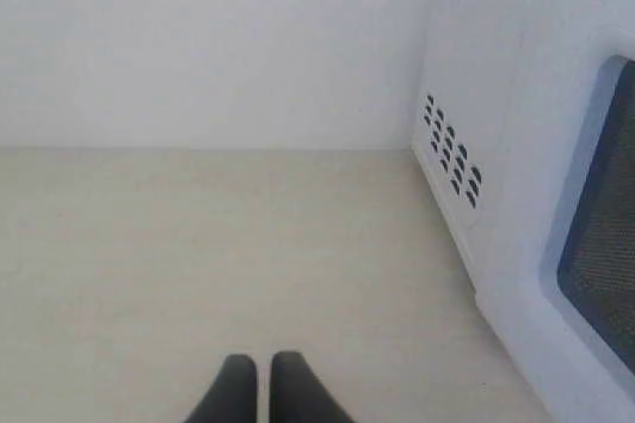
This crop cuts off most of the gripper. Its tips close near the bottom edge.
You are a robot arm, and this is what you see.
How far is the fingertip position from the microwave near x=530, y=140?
11.5 in.

